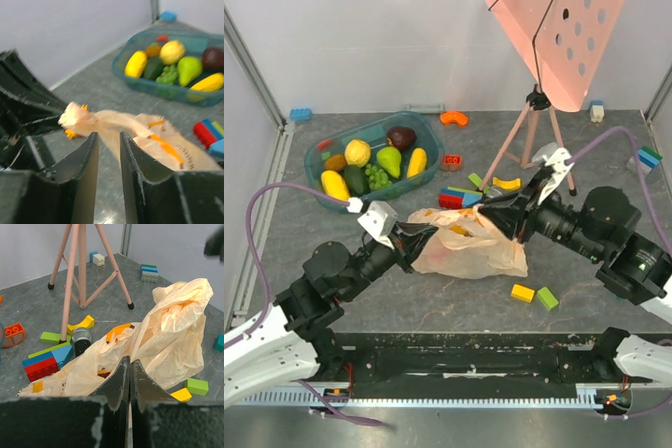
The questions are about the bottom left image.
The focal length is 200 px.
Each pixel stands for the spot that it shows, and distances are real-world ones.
- d(the spot at (51, 363), the spot at (204, 273)): 24.5 inches
- the spot at (127, 368) distance from the spot at (90, 259): 32.1 inches
- camera-to-spot at (204, 273) distance: 28.6 inches
- the spot at (195, 273) depth estimate: 29.6 inches
- the spot at (223, 270) to the spot at (167, 283) dist: 8.3 inches
- viewer distance to the spot at (127, 368): 4.7 inches
- the spot at (90, 259) depth value: 33.7 inches
- distance from camera to the spot at (51, 363): 18.1 inches
